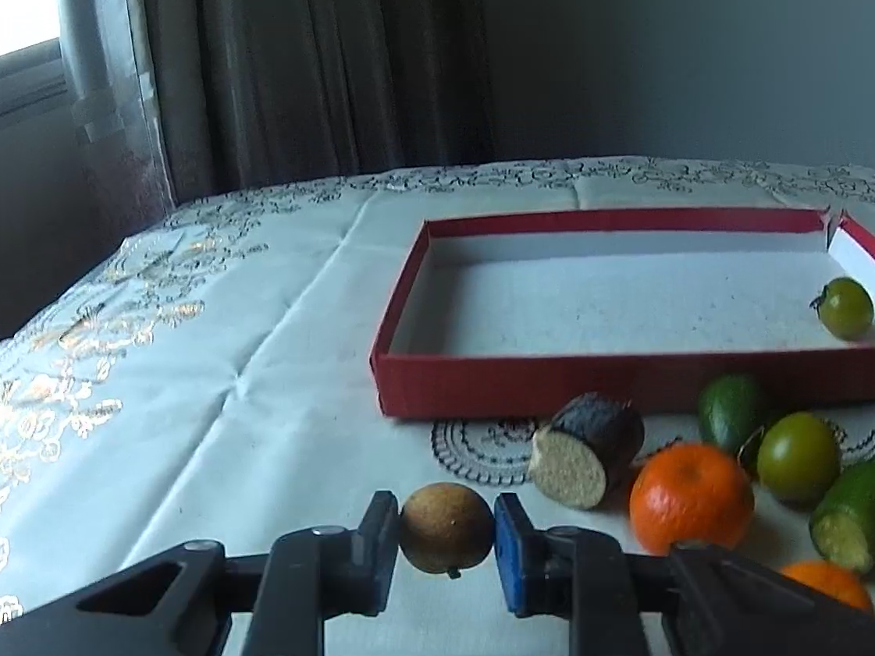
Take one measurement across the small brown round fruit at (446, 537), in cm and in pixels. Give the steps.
Physical span ≈ 2.1 cm
Opposite edges: (444, 573), (450, 482)
Span in pixels = √((450 − 444)² + (573 − 482)²) = 91 px
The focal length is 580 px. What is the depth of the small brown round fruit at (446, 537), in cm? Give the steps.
Distance from the camera = focal length × physical span ÷ span in pixels = 580 × 2.1 ÷ 91 = 13.4 cm
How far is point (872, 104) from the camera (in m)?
0.84
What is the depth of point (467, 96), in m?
1.27
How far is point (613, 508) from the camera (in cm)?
21.4
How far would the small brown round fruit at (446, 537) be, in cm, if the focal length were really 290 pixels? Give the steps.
Distance from the camera = focal length × physical span ÷ span in pixels = 290 × 2.1 ÷ 91 = 6.7 cm
